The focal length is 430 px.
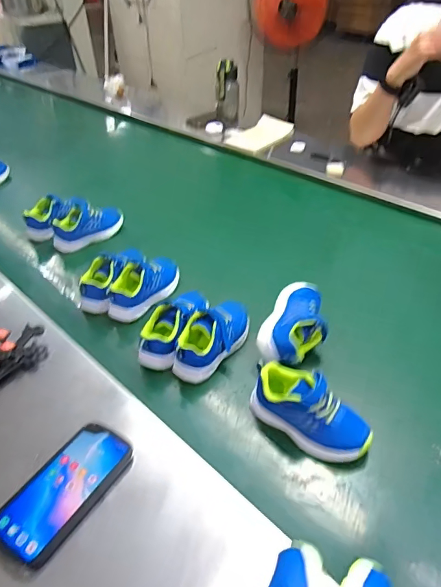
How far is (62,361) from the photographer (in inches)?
25.37

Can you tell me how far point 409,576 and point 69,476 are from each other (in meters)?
0.38

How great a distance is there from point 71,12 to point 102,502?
2737 millimetres

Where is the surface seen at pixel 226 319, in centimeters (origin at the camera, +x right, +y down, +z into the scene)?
(1.0, 4.0, 66.6)

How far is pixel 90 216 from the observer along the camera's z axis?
0.92 meters

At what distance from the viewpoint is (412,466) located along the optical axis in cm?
53.4

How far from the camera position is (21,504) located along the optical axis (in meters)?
0.47

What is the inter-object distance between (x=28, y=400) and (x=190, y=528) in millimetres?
290

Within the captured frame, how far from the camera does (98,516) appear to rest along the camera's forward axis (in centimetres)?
47.7

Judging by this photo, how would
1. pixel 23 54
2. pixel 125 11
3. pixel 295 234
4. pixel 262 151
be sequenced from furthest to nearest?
pixel 125 11 > pixel 23 54 > pixel 262 151 > pixel 295 234

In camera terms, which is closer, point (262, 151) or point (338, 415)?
point (338, 415)

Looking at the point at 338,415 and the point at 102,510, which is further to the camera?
the point at 338,415

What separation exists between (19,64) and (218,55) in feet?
3.55

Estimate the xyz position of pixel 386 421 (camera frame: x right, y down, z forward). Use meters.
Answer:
(0.233, 0.179, 0.598)

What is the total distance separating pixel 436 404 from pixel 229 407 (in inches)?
11.76

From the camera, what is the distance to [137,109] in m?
2.65

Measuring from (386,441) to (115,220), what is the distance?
2.318 feet

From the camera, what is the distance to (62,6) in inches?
93.34

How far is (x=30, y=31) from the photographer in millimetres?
2289

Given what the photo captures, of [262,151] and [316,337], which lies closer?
[316,337]

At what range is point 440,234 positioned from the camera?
906 mm

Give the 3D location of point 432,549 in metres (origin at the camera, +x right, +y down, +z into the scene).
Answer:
(0.228, 0.275, 0.460)

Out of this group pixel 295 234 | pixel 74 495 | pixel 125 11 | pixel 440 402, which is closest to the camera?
pixel 74 495
